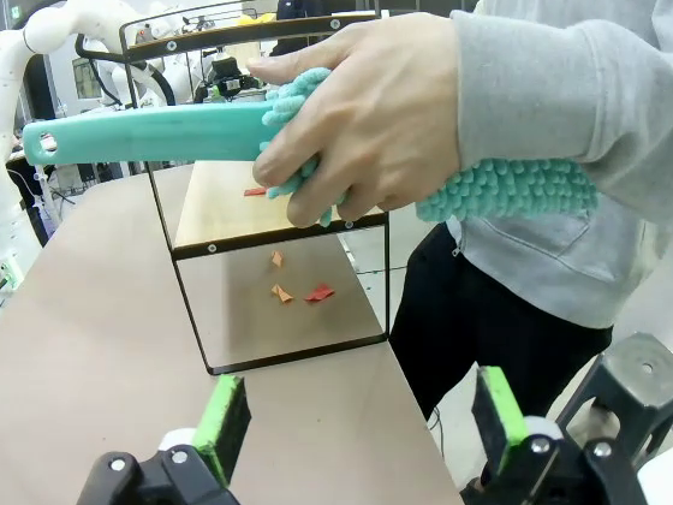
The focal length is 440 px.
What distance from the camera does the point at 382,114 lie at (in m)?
0.18

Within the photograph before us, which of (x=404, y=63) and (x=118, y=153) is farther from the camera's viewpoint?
(x=118, y=153)

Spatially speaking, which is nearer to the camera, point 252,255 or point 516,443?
point 516,443

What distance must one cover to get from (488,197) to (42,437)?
495mm

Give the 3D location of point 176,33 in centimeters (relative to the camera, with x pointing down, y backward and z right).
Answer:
(-17.4, -29.8, -12.7)

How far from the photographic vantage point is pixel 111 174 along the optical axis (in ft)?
7.91

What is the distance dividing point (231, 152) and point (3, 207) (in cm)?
93.3

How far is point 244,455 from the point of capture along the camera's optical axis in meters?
0.37

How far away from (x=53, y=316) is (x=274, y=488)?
1.517ft

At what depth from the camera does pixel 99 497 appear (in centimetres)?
7.7

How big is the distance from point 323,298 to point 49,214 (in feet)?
8.19

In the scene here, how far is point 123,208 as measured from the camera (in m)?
0.90

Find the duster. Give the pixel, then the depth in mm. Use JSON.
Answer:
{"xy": [518, 186], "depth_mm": 206}

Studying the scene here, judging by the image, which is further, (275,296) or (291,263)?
(291,263)

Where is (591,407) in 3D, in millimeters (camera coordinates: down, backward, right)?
(486, -1140, 803)

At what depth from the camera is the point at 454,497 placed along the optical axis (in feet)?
1.03

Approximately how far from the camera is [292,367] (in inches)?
18.26

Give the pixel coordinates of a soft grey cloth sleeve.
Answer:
[601, 60]

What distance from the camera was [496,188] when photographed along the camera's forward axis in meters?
0.21
